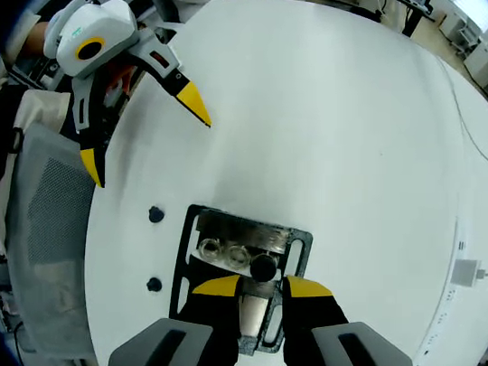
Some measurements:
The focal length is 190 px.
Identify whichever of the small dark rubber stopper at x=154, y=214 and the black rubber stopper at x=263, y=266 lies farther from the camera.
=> small dark rubber stopper
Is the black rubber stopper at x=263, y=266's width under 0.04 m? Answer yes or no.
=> yes
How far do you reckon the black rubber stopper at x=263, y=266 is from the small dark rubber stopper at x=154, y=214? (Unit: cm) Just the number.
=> 14.0
